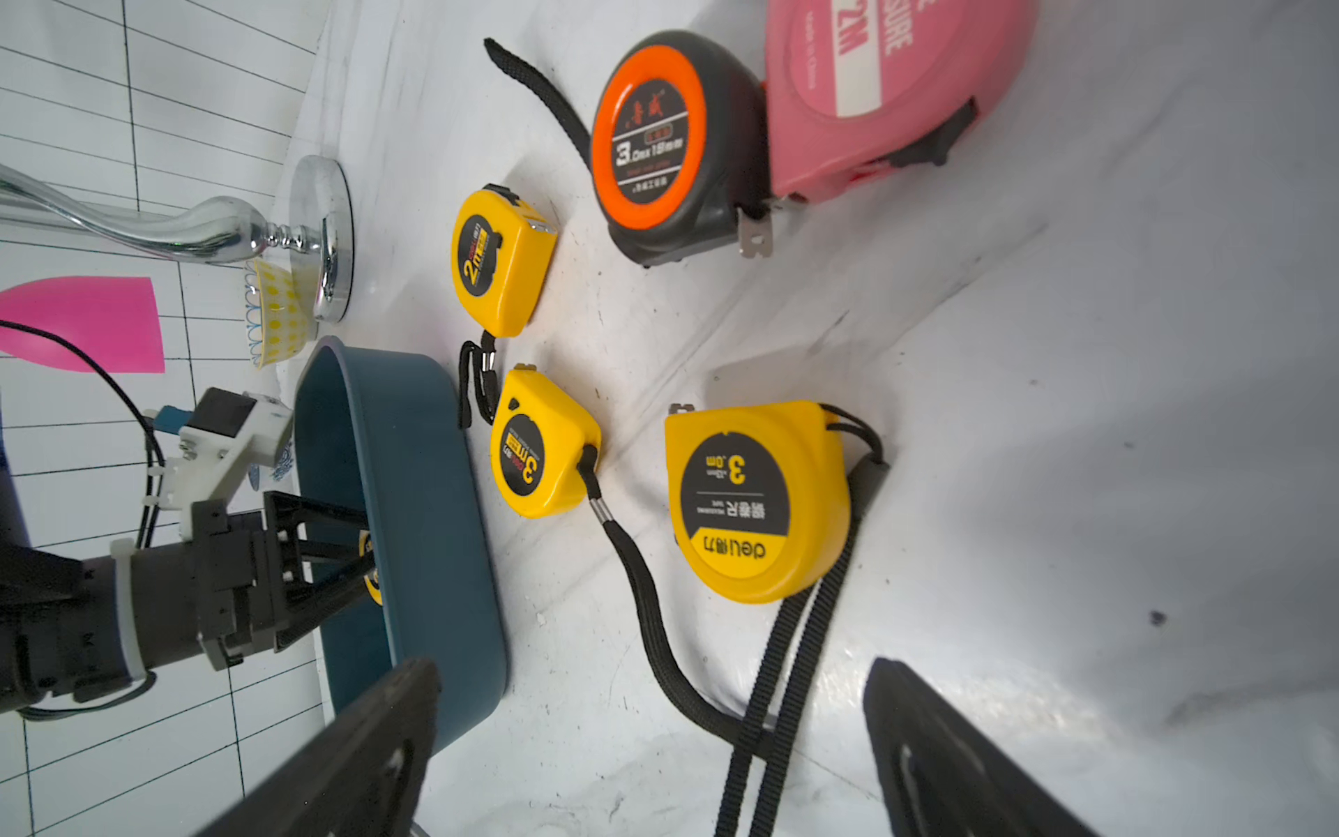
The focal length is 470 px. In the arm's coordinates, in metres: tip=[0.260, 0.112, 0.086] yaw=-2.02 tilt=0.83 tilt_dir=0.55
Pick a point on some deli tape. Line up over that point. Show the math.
Deli tape: at (754, 499)
Going straight down, the gripper lands at: (770, 609)
Error right in the picture ≈ -0.006 m
Error up in the picture ≈ 0.028 m
Picture right, in the arm's axes = (cos(yaw), sin(yaw)) = (cos(-2.02), sin(-2.02)) = (-0.434, -0.901)
Picture up, in the arm's axes = (-sin(yaw), cos(yaw)) = (0.901, -0.434)
Move = error right * picture right + error up * picture up = -0.006 * (-0.434, -0.901) + 0.028 * (0.901, -0.434) = (0.028, -0.007) m
Target = tip + move = (0.260, 0.112) + (0.028, -0.007) = (0.288, 0.105) m
Distance to move = sqrt(0.028^2 + (-0.007)^2) = 0.029 m
Lined up already (within 0.02 m)? 0.029 >= 0.02, so no
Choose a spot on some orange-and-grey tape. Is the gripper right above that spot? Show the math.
Orange-and-grey tape: at (656, 145)
Going straight down, the gripper lands at: (770, 609)
Error right in the picture ≈ -0.032 m
Error up in the picture ≈ 0.122 m
Picture right, in the arm's axes = (cos(yaw), sin(yaw)) = (cos(-2.02), sin(-2.02)) = (-0.434, -0.901)
Picture up, in the arm's axes = (-sin(yaw), cos(yaw)) = (0.901, -0.434)
Move = error right * picture right + error up * picture up = -0.032 * (-0.434, -0.901) + 0.122 * (0.901, -0.434) = (0.124, -0.024) m
Target = tip + move = (0.260, 0.112) + (0.124, -0.024) = (0.384, 0.088) m
Distance to move = sqrt(0.124^2 + (-0.024)^2) = 0.126 m
Lined up (within 0.02 m)? 0.126 >= 0.02, so no
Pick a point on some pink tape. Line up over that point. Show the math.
Pink tape: at (891, 95)
Going straight down, the gripper lands at: (770, 609)
Error right in the picture ≈ 0.027 m
Error up in the picture ≈ 0.119 m
Picture right, in the arm's axes = (cos(yaw), sin(yaw)) = (cos(-2.02), sin(-2.02)) = (-0.434, -0.901)
Picture up, in the arm's axes = (-sin(yaw), cos(yaw)) = (0.901, -0.434)
Move = error right * picture right + error up * picture up = 0.027 * (-0.434, -0.901) + 0.119 * (0.901, -0.434) = (0.096, -0.076) m
Target = tip + move = (0.260, 0.112) + (0.096, -0.076) = (0.356, 0.036) m
Distance to move = sqrt(0.096^2 + (-0.076)^2) = 0.122 m
Lined up already (within 0.02 m)? 0.122 >= 0.02, so no
